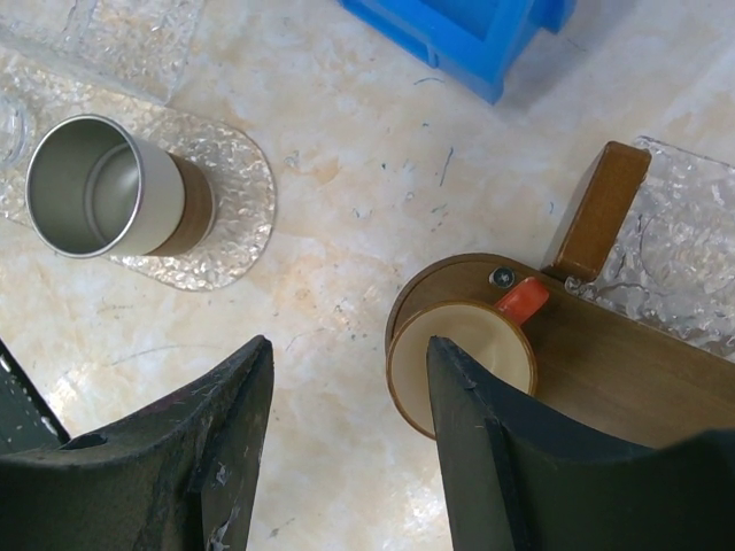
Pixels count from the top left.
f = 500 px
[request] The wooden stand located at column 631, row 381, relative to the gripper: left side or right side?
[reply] right
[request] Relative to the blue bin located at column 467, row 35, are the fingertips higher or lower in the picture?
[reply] lower
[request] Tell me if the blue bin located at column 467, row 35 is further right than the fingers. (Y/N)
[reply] Y
